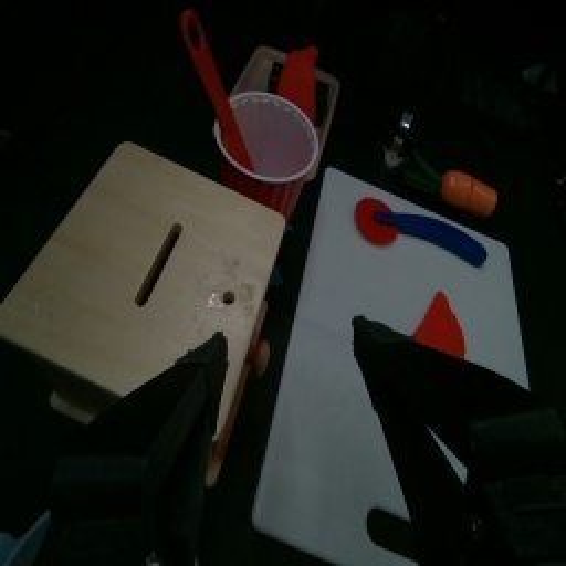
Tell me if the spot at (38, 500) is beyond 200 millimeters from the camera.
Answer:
Yes.
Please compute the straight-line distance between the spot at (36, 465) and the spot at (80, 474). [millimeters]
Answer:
276 millimeters.
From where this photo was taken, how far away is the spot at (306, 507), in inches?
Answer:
11.8 inches.
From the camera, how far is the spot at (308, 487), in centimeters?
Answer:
30.8 centimeters.
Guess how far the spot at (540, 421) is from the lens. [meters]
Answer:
0.073 meters.
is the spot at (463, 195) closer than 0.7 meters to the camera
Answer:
Yes.
